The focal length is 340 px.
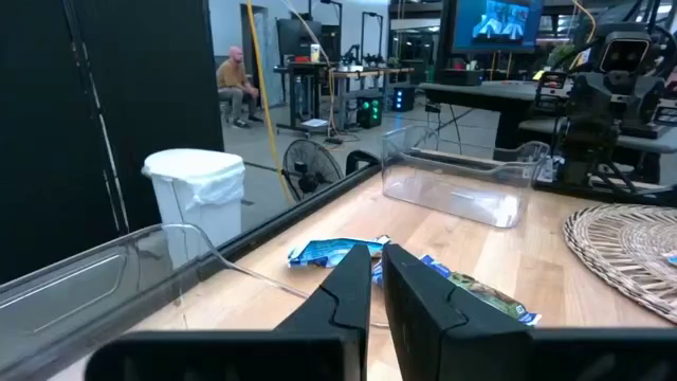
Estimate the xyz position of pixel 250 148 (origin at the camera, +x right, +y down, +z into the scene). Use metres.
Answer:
(-1.065, -0.531, 4.005)

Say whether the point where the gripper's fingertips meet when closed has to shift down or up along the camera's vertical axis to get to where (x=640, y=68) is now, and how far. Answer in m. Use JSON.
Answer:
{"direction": "up", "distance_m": 0.192}

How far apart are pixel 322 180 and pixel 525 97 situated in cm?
119.5

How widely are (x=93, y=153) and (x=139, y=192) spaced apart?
12.02 inches

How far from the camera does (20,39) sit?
4.349 feet

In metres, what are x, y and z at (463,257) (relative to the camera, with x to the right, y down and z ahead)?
(0.159, 0.083, 0.444)

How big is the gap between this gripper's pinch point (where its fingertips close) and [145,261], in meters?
0.242

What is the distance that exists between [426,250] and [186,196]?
1.331m

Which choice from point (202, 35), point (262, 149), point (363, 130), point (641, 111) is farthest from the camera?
point (363, 130)

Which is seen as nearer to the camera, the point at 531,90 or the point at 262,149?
the point at 531,90

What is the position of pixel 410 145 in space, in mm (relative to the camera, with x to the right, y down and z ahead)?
(140, -98, 692)

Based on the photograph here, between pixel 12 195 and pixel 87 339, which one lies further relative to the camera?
pixel 12 195

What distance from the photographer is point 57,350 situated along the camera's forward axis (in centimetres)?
27.5

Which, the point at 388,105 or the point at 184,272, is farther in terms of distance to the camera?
the point at 388,105

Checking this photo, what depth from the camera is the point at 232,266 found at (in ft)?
1.336

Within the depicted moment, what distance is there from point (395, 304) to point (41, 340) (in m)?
0.315

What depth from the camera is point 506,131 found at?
1.122m

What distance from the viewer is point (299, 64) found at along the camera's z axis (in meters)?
3.919

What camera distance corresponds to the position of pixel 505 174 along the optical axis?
1.686ft

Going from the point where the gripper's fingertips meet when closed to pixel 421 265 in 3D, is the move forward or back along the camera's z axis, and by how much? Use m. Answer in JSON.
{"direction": "back", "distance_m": 0.021}

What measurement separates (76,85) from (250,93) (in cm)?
323.5

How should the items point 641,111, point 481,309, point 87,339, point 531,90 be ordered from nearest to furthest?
1. point 481,309
2. point 87,339
3. point 641,111
4. point 531,90

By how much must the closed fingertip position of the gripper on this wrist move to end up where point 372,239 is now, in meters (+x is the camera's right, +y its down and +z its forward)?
(0.034, 0.045, 0.375)

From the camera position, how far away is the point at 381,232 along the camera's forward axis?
1.660 ft

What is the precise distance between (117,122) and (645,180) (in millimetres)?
2045

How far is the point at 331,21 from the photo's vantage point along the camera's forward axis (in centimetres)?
491.1

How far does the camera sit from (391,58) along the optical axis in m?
4.967
